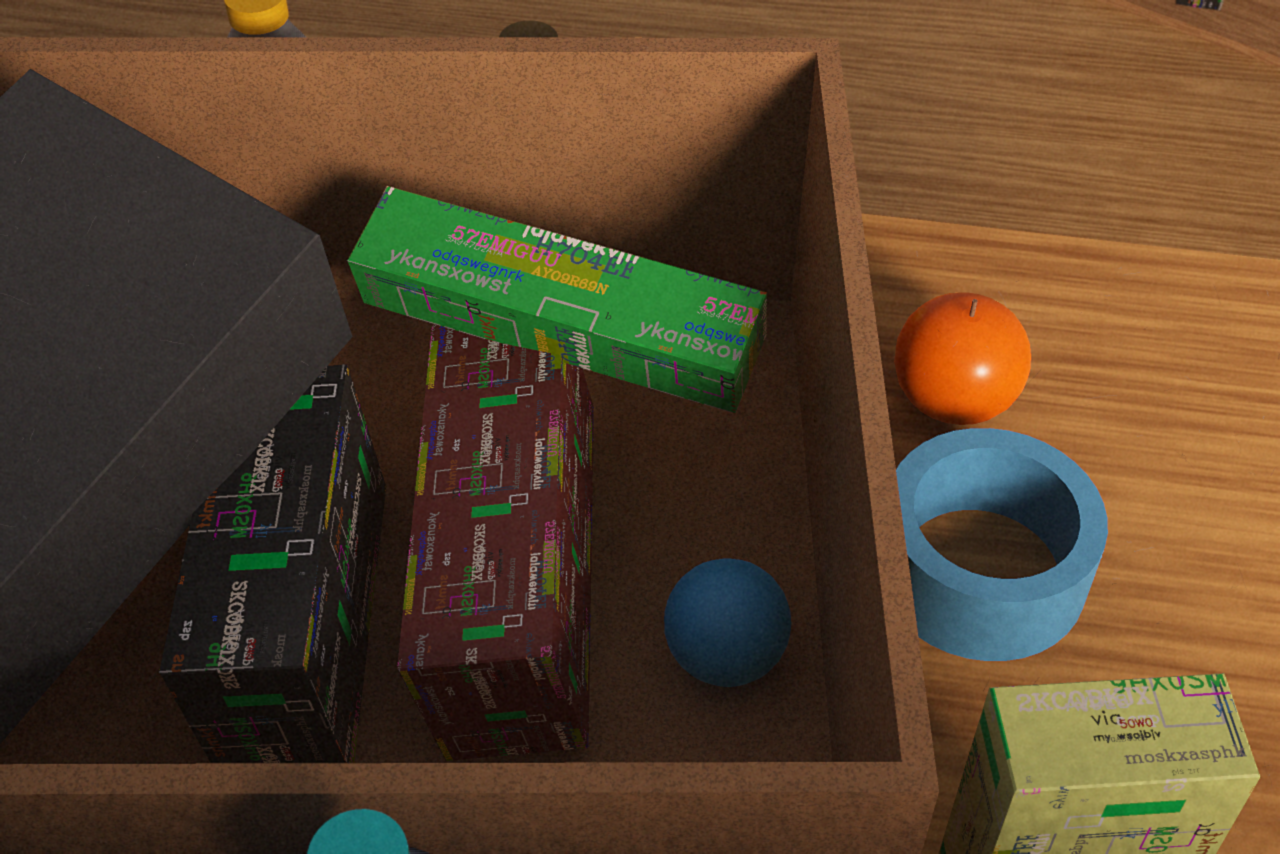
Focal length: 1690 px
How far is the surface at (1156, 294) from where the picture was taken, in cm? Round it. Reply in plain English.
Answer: That's 94 cm.
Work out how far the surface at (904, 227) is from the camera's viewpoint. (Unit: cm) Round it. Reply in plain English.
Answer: 97 cm.
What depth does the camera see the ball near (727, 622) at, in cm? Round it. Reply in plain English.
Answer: Close to 73 cm.
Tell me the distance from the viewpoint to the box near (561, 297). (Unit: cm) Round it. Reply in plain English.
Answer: That's 76 cm.
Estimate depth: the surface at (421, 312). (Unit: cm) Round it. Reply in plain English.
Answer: Its depth is about 80 cm.
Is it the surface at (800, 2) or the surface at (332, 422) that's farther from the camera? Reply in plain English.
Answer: The surface at (800, 2) is further.
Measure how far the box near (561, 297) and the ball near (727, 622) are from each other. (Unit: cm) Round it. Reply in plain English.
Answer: About 16 cm, straight-line.
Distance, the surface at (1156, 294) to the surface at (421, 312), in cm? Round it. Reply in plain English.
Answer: ~41 cm
